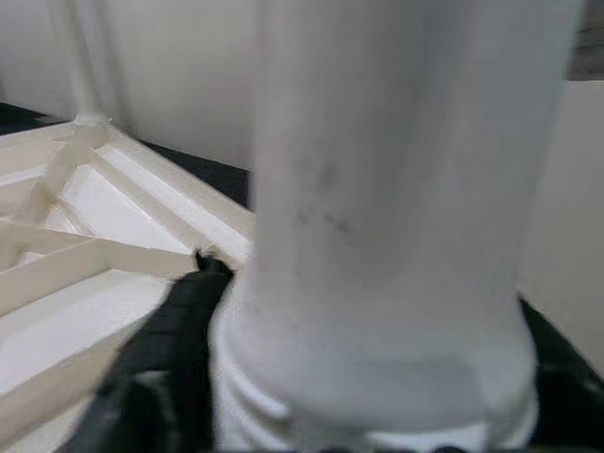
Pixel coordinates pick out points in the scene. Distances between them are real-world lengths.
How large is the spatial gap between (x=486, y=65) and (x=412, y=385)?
4.6 centimetres

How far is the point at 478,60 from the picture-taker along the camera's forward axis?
0.050 m

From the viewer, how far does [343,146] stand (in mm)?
59

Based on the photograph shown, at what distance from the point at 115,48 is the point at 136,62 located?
34mm

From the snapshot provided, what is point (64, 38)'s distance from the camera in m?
0.483

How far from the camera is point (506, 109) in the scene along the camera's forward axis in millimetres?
54

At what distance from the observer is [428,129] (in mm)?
56

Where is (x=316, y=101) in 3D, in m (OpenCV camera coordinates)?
(0.002, -0.020, 0.061)

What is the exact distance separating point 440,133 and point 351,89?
15 mm

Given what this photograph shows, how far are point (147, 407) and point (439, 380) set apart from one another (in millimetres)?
46

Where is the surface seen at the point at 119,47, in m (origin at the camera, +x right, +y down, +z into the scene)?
(-0.255, -0.248, 0.525)

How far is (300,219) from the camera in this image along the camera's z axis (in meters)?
0.061

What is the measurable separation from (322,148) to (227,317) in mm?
32

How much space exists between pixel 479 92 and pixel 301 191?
0.029 metres

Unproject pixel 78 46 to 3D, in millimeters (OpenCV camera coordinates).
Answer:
(-293, -235, 495)

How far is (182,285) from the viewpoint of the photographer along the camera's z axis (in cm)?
8.2

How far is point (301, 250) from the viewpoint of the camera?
0.195 feet

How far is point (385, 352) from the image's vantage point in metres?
0.057
